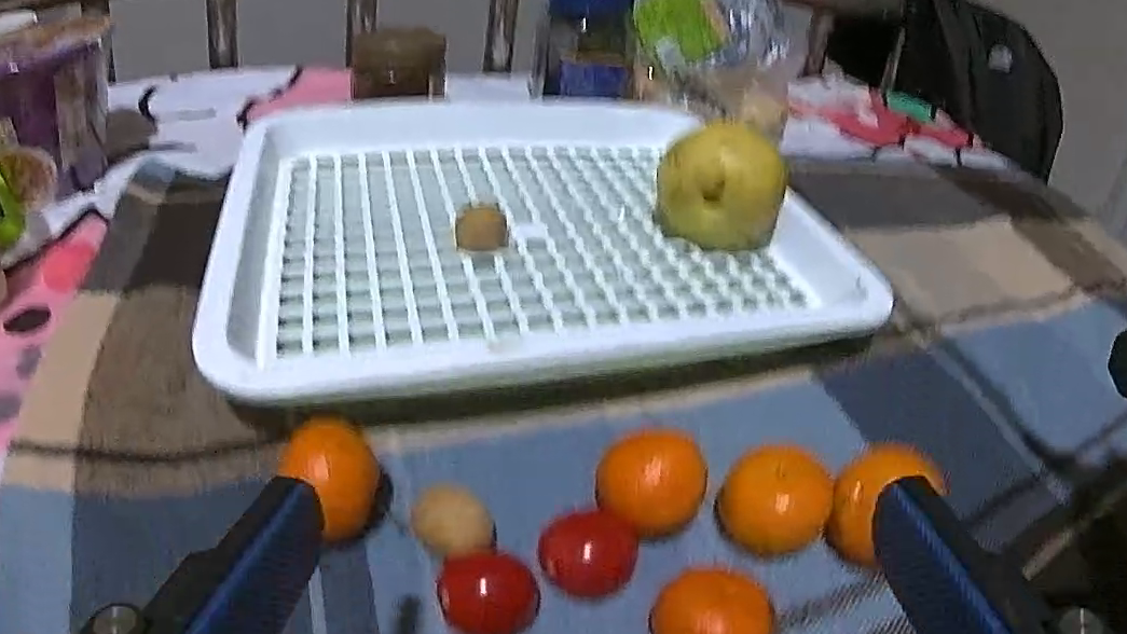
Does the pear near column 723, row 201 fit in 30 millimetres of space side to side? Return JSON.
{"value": false}

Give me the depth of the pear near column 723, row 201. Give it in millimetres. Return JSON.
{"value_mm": 331}

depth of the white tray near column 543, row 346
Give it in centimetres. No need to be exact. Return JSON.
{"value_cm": 24}

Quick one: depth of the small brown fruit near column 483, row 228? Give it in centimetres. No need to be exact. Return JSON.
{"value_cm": 32}

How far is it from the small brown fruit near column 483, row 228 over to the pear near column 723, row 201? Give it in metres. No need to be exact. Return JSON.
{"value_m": 0.12}

